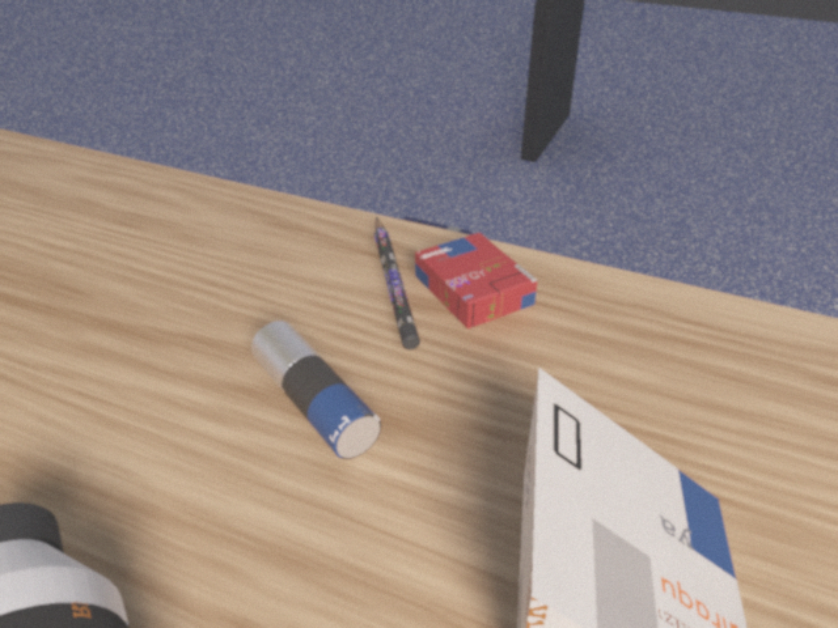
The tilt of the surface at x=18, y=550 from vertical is 51 degrees.
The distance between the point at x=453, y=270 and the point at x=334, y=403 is 10.7 cm.
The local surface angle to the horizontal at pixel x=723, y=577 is 38 degrees.
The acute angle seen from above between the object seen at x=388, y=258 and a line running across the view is 79 degrees.
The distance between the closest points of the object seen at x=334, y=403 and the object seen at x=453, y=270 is 7.1 cm.
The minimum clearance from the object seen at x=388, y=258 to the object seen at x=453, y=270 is 0.8 cm.
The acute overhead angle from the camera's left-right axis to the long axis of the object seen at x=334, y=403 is 54 degrees.
